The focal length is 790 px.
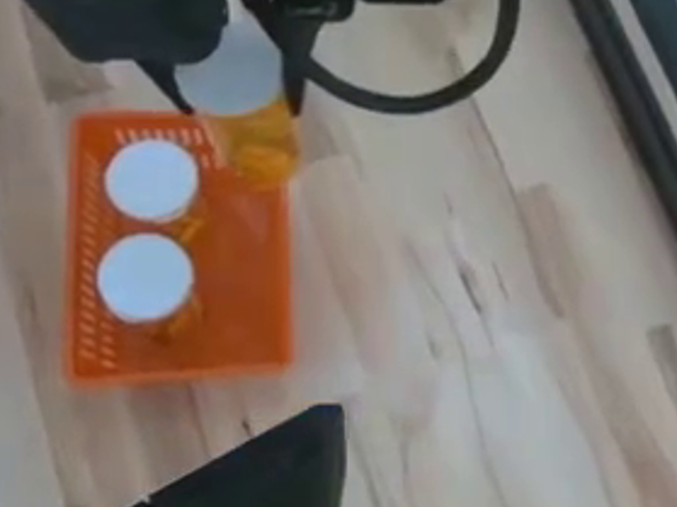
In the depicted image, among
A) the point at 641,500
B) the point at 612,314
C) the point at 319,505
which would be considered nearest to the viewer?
the point at 319,505

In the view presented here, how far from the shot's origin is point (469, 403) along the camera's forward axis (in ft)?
1.52

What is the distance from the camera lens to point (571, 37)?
55.2cm

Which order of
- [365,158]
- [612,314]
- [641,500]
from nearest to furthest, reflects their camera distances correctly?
[641,500], [612,314], [365,158]

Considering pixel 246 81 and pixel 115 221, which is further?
pixel 115 221

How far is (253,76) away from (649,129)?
0.30m

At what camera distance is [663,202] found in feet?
1.66

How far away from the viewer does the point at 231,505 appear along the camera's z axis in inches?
2.97

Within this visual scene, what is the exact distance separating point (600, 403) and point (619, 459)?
0.04 metres

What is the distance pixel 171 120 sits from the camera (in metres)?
0.47

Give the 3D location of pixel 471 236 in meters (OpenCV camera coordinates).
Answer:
(0.087, -0.011, 0.501)

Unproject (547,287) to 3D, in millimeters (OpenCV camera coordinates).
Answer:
(133, 21, 489)

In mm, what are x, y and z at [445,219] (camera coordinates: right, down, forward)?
(70, -22, 505)

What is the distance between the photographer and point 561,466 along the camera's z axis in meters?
0.45

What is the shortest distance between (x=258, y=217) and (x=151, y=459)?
155 mm

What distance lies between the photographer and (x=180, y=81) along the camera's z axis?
0.34 meters

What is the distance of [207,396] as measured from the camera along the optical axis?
46.9cm

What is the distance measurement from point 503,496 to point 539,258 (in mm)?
152

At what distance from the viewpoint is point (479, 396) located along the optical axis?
1.528 feet

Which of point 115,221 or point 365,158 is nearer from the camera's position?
point 115,221

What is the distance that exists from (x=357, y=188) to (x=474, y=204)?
7.6cm

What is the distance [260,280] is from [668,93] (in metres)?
0.31

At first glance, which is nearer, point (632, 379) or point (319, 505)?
point (319, 505)
